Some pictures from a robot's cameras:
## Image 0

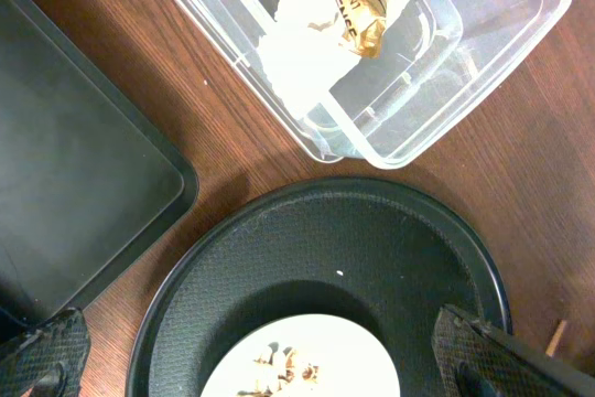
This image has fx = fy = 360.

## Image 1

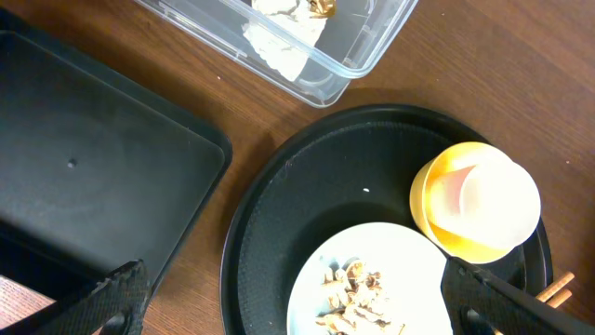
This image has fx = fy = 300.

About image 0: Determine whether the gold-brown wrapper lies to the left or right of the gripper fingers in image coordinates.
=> Right.
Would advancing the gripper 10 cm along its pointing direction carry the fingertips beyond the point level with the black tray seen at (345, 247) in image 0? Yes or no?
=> No.
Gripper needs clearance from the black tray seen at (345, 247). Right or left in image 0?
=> Left.
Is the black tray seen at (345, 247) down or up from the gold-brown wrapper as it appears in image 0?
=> Down.
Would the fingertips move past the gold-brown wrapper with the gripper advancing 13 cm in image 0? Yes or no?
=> No.
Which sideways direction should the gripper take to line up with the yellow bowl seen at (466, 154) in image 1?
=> Right.
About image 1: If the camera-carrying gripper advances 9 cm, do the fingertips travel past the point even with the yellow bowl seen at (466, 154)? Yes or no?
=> No.
